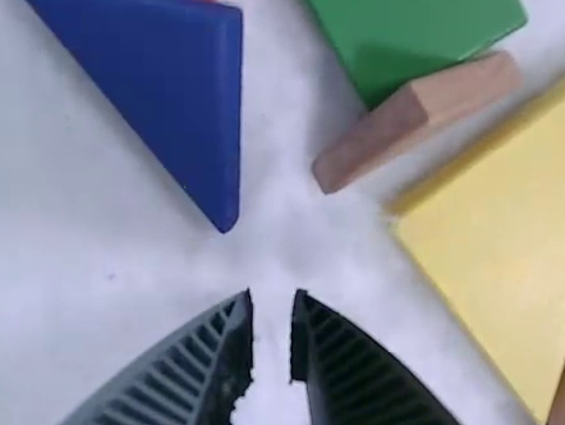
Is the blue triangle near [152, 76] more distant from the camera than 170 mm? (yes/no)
no

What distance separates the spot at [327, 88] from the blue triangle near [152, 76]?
35 mm

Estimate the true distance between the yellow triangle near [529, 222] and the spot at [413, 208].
24 mm

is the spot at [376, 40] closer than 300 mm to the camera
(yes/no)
yes

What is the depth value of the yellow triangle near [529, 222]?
122 mm

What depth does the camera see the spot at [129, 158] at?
124 mm

